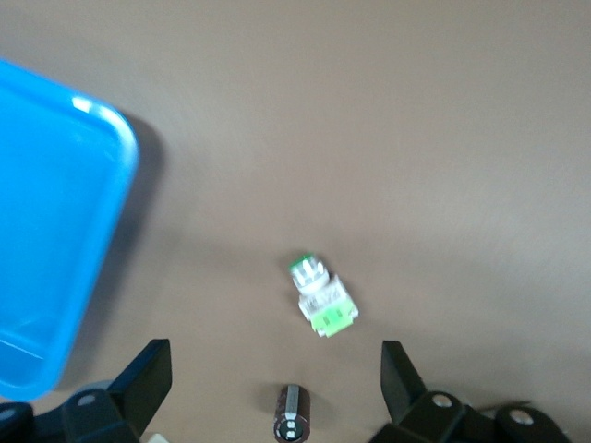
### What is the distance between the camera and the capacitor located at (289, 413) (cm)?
27.6 cm

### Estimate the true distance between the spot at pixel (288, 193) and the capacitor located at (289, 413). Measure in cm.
17.5 cm

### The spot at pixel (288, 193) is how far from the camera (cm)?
30.1 cm

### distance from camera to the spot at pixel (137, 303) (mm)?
317 mm

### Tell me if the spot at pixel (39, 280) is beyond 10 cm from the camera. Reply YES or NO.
YES

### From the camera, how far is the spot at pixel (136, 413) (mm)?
119 mm

